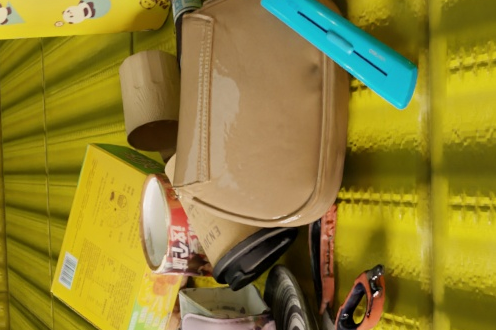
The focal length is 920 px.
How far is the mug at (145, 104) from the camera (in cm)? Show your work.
Edges: (148, 49), (148, 152)
Physical size across the line of sight ≈ 13.2 cm
Size in the image = 152 - 49 = 103 px
Distance from the camera = focal length * physical size / size in the image = 920 * 13.2 / 103 = 117.9 cm
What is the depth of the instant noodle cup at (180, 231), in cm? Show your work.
Edges: (162, 173), (162, 275)
Physical size across the line of sight ≈ 10.9 cm
Size in the image = 275 - 173 = 102 px
Distance from the camera = focal length * physical size / size in the image = 920 * 10.9 / 102 = 98.3 cm
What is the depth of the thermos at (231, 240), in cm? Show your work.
Edges: (178, 196), (298, 231)
Physical size across the line of sight ≈ 12.0 cm
Size in the image = sqrt((298 - 178)^2 + (231 - 196)^2) = 125 px
Distance from the camera = focal length * physical size / size in the image = 920 * 12.0 / 125 = 88.3 cm
